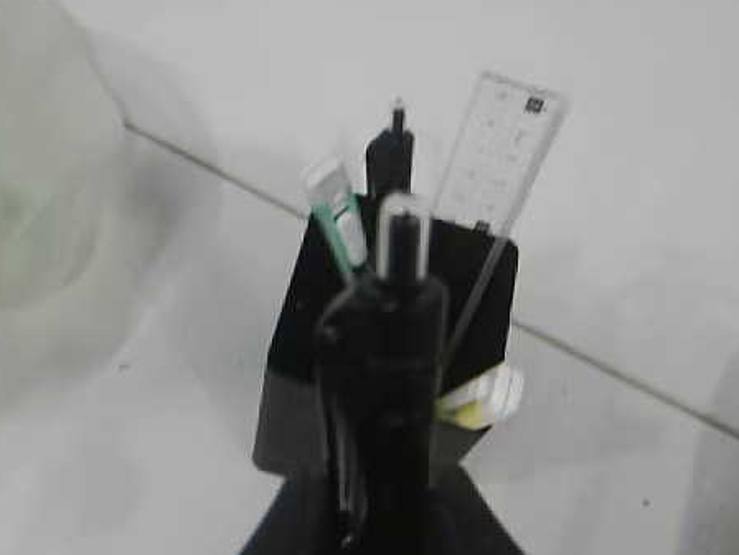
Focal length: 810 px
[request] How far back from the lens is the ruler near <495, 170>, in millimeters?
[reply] Estimated at 270 mm.
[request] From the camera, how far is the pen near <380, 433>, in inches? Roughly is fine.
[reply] Roughly 4 in from the viewpoint.
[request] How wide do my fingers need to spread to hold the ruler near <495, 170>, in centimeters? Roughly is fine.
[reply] I'd estimate 3 cm.
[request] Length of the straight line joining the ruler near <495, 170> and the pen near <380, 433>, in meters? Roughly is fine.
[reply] I'd say 0.18 m.
